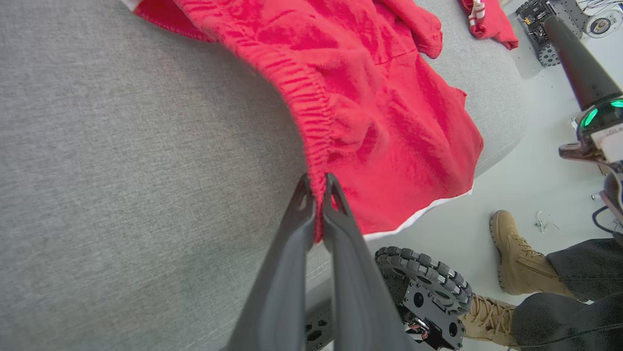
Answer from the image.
As seen in the photo, which lies farther from the camera: the garment @ [379, 98] or point [325, 60]?
It would be the garment @ [379, 98].

Distance from camera to point [375, 54]: does it exceed 10 centimeters? (Y/N)
Y

depth from camera for point [402, 72]
It's roughly 23.1 centimeters from the lens.

